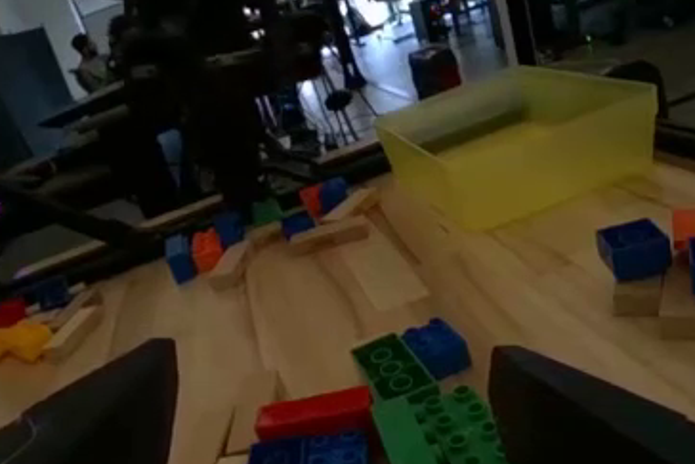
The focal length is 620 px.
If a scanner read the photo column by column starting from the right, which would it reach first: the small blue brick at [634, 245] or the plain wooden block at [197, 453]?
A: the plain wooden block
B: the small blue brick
B
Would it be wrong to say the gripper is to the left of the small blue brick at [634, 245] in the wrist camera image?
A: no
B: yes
A
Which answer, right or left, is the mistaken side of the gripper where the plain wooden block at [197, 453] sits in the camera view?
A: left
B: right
B
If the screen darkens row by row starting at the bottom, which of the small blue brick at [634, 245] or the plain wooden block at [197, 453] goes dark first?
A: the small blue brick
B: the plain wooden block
B
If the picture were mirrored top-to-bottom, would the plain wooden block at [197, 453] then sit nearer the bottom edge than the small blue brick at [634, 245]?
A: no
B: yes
A
